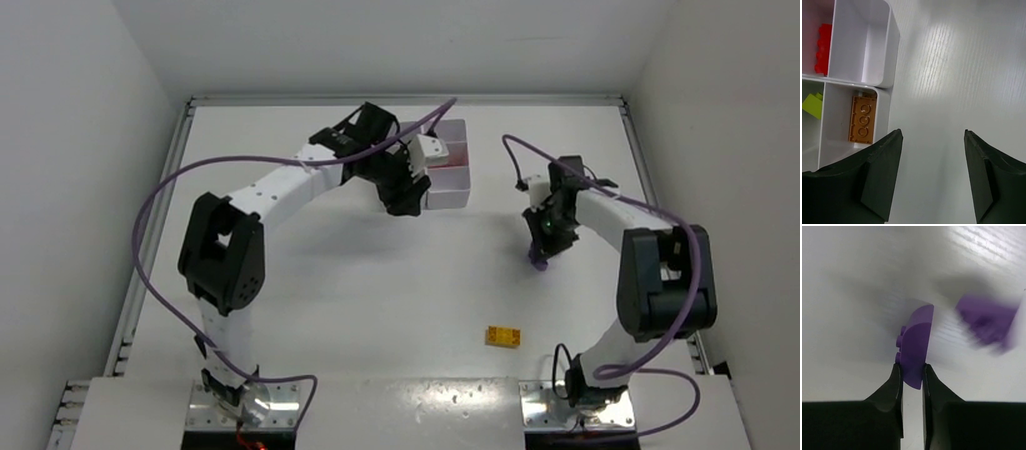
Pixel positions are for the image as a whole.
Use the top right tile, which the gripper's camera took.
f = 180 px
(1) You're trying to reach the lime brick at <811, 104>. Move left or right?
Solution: left
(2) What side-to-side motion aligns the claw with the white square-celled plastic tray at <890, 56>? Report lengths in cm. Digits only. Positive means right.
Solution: -5.4
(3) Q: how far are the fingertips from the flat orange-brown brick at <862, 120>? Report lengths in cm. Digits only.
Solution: 14.4
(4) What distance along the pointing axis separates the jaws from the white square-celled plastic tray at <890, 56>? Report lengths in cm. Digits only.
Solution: 11.6
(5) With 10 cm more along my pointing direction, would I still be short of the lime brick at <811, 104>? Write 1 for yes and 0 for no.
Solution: 0
